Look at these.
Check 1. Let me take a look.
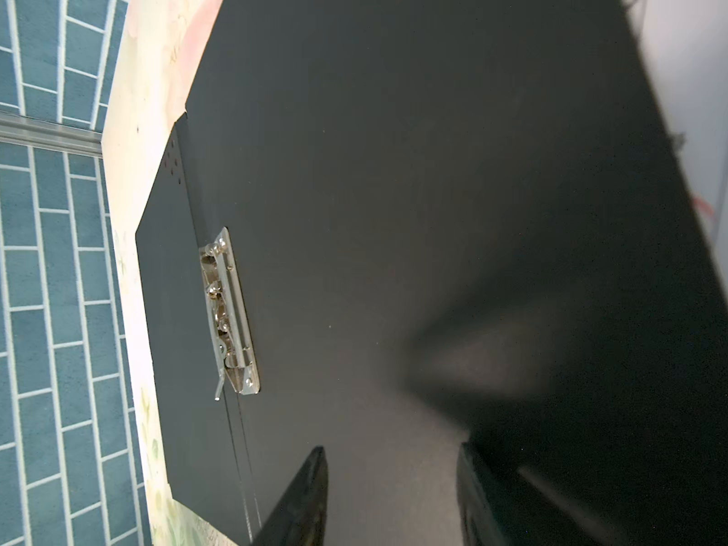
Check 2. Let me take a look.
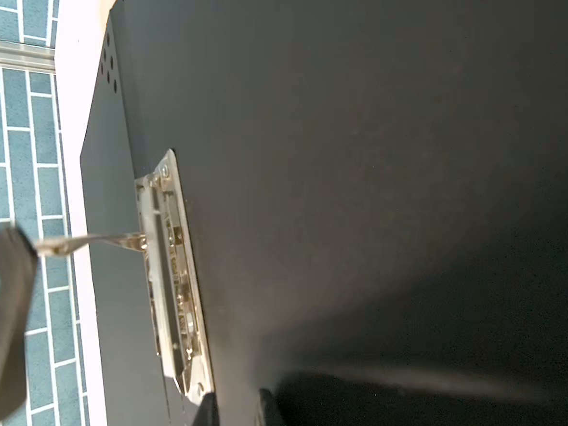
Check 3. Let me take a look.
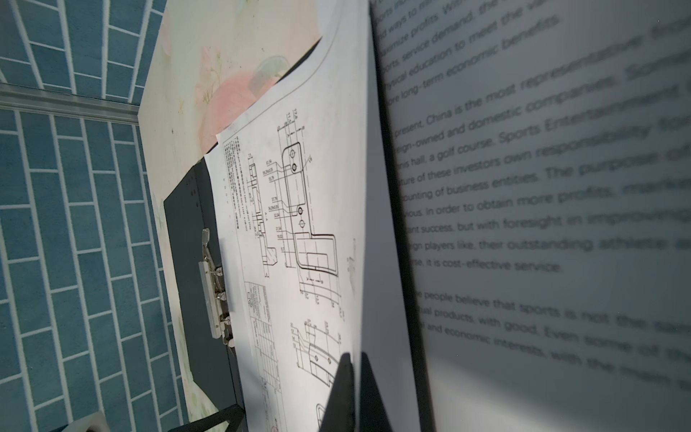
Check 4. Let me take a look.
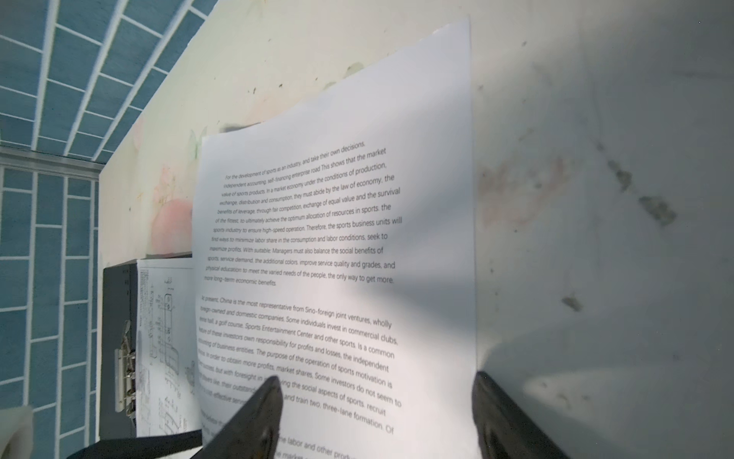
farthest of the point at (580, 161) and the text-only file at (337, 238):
text-only file at (337, 238)
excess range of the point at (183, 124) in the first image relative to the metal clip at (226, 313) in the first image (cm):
5
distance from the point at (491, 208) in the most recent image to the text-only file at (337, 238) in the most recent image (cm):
8
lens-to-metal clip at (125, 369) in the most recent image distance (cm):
34
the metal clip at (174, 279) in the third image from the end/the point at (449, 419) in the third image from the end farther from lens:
metal clip at (174, 279) in the third image from the end
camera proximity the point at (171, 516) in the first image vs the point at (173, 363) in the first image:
point at (173, 363) in the first image
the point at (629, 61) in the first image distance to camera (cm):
6
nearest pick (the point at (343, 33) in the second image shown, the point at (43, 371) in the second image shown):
point at (343, 33) in the second image shown
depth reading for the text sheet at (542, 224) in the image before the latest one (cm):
7
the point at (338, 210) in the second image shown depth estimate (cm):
7
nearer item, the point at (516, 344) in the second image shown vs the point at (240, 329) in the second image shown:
point at (516, 344) in the second image shown
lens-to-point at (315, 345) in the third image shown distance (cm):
15
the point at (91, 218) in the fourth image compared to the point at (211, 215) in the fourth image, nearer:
point at (211, 215) in the fourth image
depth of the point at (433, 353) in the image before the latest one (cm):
10
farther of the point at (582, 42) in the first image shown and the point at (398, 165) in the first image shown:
point at (398, 165) in the first image shown
